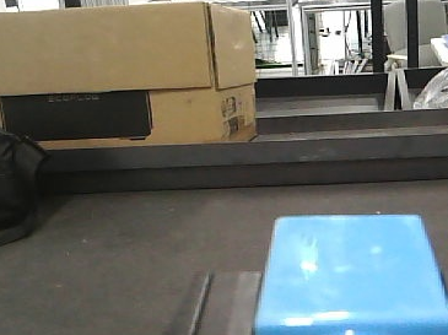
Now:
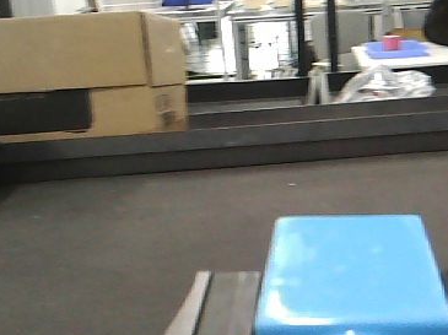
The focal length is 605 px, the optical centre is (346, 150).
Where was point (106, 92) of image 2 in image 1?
[166, 95]
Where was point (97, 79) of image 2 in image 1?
[157, 79]
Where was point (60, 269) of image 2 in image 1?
[104, 317]
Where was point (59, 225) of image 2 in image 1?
[109, 252]
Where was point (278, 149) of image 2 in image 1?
[359, 165]
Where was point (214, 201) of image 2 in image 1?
hidden
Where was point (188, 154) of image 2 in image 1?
[256, 167]
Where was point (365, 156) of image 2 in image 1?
out of view
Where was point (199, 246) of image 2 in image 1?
hidden
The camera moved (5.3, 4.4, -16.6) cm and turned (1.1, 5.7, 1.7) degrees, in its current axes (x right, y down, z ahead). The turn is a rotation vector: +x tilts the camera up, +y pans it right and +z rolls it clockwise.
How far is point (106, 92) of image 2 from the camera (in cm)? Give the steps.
In image 1: (166, 95)
Lens distortion: small
With the camera's turn undone = (166, 95) rotated by (-1.1, -5.7, -1.7) degrees = (97, 111)
Shift in y = 111 − 92 = 19 px
Pixels from centre = 111 − 150 = -39 px
Depth = (focal length × move down − pixels from centre × move ahead) ÷ shift = (605 × 4.4 − (-39) × (-16.6)) ÷ 19 = (2662 − 647.4) ÷ 19 = 2014.6 ÷ 19 = 106.0 cm
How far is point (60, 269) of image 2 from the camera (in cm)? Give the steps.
In image 1: (104, 317)
Lens distortion: small
With the camera's turn undone = (104, 317) rotated by (-1.1, -5.7, -1.7) degrees = (35, 346)
Shift in y = 346 − 269 = 77 px
Pixels from centre = 346 − 150 = 196 px
Depth = (focal length × move down − pixels from centre × move ahead) ÷ shift = (605 × 4.4 − 196 × (-16.6)) ÷ 77 = (2662 − (-3253.6)) ÷ 77 = 5915.6 ÷ 77 = 76.8 cm
